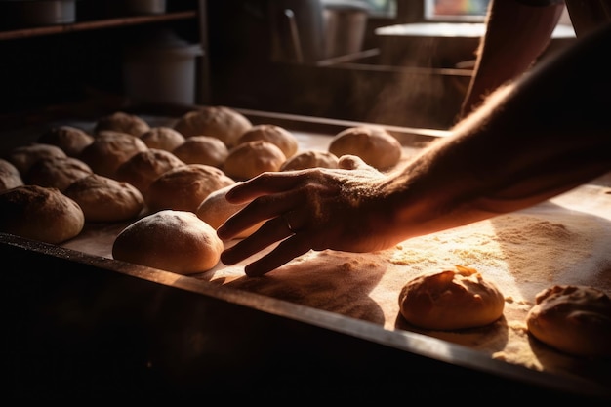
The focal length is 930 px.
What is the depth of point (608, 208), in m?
1.110
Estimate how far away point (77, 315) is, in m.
0.841
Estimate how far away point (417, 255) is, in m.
0.982
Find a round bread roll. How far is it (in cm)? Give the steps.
Position in the image: (170, 243)
Edges: (114, 240), (223, 245)
Apparent span = sqrt((223 - 114)^2 + (245 - 240)^2) = 109 px
Actual span: about 11.0 cm
Distance = focal length * actual span / apparent span = 930 * 11.0 / 109 = 93.9 cm
